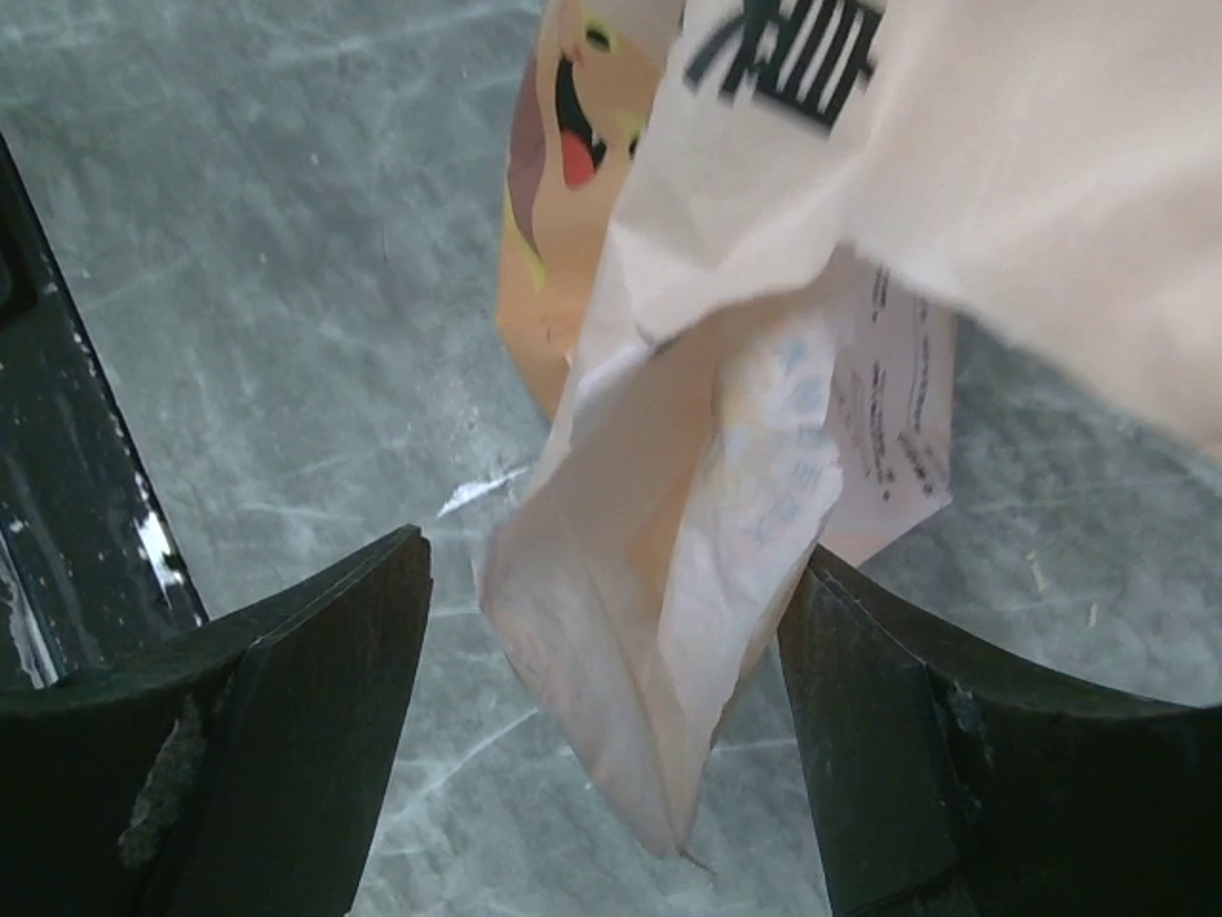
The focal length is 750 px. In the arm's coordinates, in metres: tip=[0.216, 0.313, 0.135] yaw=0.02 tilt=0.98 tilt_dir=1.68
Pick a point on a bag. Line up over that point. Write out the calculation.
Bag: pixel (711, 438)
Spot straight below the gripper: (598, 548)
Error right in the picture ≈ 0.023 m
Error up in the picture ≈ 0.018 m
Picture right, in the arm's axes = (cos(yaw), sin(yaw)) = (cos(0.02), sin(0.02)) = (1.000, 0.020)
Picture up, in the arm's axes = (-sin(yaw), cos(yaw)) = (-0.020, 1.000)
Move = error right * picture right + error up * picture up = 0.023 * (1.000, 0.020) + 0.018 * (-0.020, 1.000) = (0.023, 0.018) m
New position = tip + move = (0.216, 0.313) + (0.023, 0.018) = (0.239, 0.331) m
Distance to move = sqrt(0.023^2 + 0.018^2) = 0.029 m
Lined up before moving (within 0.02 m)? 0.029 >= 0.02, so no
